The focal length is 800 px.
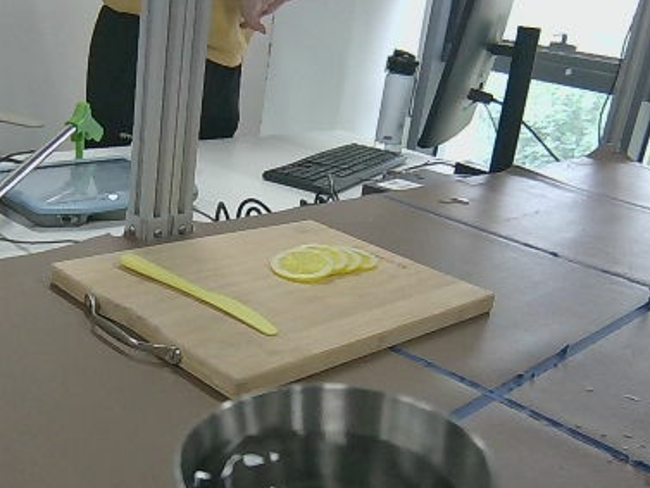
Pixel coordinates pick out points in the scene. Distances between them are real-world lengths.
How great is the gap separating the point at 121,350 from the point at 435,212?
60.6cm

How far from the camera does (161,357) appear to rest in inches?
22.01

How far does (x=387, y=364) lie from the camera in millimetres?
619

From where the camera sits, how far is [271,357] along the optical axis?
1.838 ft

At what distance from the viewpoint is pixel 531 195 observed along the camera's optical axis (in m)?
1.277

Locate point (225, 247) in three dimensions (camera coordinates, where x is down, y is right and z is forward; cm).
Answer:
(0.3, -9.6, 76.4)

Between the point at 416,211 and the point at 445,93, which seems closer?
the point at 416,211

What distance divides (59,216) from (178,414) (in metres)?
0.672

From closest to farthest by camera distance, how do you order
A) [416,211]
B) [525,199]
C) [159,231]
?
[159,231] < [416,211] < [525,199]

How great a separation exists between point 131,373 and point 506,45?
1.147 meters

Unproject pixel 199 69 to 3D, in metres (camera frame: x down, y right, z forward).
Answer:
(-0.166, -0.121, 0.774)

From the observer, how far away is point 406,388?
0.586 m

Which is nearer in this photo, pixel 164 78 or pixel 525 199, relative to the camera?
pixel 164 78

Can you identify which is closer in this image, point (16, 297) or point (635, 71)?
point (16, 297)

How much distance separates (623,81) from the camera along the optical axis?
166.3cm

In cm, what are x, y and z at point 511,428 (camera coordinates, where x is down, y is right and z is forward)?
(12.8, 12.8, 55.8)

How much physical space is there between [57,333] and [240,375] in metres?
0.154

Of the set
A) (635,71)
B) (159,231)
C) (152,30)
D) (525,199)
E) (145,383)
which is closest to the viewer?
(145,383)

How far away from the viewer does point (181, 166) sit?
792 millimetres

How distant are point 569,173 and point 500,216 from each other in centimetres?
43.0

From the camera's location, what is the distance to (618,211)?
1260 millimetres

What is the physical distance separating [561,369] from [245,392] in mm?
278

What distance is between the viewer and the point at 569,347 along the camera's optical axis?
71.5cm
